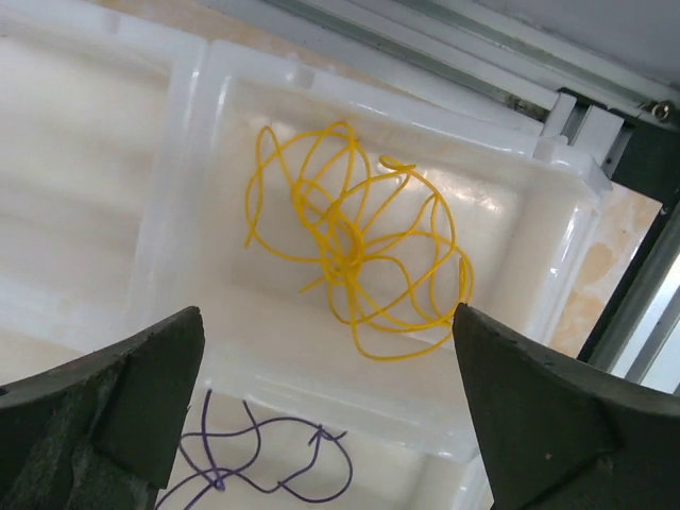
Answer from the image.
Depth ordering question: the point at (x=414, y=258) in front of the point at (x=626, y=442) relative to the camera? No.
Depth ordering question: the point at (x=75, y=410) in front of the point at (x=441, y=293) relative to the camera? Yes.
Depth ordering question: the point at (x=531, y=302) in front of the point at (x=490, y=407) relative to the camera? No.
From the camera, how far is the point at (x=282, y=483)? [mm] A rough figure will do. 262 mm.
